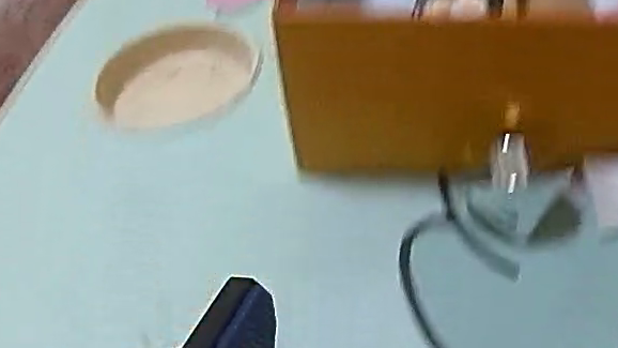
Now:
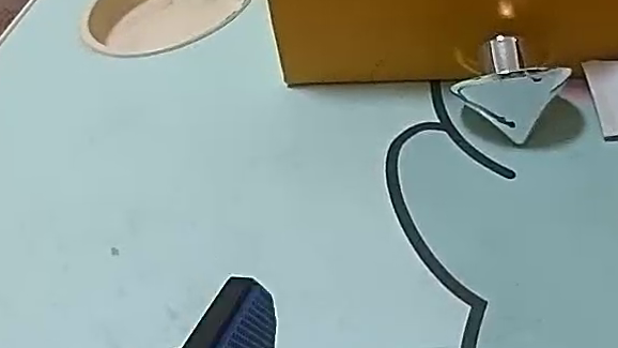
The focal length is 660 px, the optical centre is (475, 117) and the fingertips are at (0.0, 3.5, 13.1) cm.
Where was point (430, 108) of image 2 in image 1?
[438, 199]
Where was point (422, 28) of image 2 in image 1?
[432, 129]
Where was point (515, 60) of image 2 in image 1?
[522, 162]
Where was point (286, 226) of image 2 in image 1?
[307, 319]
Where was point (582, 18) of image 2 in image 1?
[583, 119]
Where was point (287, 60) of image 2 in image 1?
[300, 151]
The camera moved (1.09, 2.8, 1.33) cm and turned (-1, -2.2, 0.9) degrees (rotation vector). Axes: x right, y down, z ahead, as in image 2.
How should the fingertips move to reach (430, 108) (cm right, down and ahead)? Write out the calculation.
Same point in image 1: (438, 199)
Lens distortion: small
Corrected for the turn = (438, 199) rotated by (1, 2.2, -0.9) degrees = (465, 188)
Parallax in y = 188 − 108 = 80 px
Pixels from centre = 188 − 117 = 71 px
Depth = (focal length × move down − pixels from centre × move ahead) / parallax = (660 × 2.8 − 71 × 1.33) / 80 = (1848 − 94.43) / 80 = 1753.57 / 80 = 21.9 cm
Right of the camera = (x − centre x) × depth / focal length = (430 − 475) × 21.9 / 660 = -1.5 cm
Down from the camera = (y − centre y) × depth / focal length = (108 − 117) × 21.9 / 660 = -0.3 cm
From the fingertips = (right, down, depth) − fingertips = (-1.5, -0.3, 21.9) − (0.0, 3.5, 13.1) = (-1.5, -3.8, 8.8) cm
Between the fingers? no
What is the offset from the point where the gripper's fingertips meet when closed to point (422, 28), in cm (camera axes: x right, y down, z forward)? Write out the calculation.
Same point in image 1: (432, 129)
Lens distortion: small
Corrected for the turn = (432, 129) rotated by (1, 2.2, -0.9) degrees = (458, 118)
Parallax in y = 118 − 28 = 90 px
Pixels from centre = 118 − 117 = 1 px
Depth = (focal length × move down − pixels from centre × move ahead) / parallax = (660 × 2.8 − 1 × 1.33) / 90 = (1848 − 1.33) / 90 = 1846.67 / 90 = 20.5 cm
Right of the camera = (x − centre x) × depth / focal length = (422 − 475) × 20.5 / 660 = -1.6 cm
Down from the camera = (y − centre y) × depth / focal length = (28 − 117) × 20.5 / 660 = -2.8 cm
From the fingertips = (right, down, depth) − fingertips = (-1.6, -2.8, 20.5) − (0.0, 3.5, 13.1) = (-1.6, -6.3, 7.4) cm
Between the fingers? no
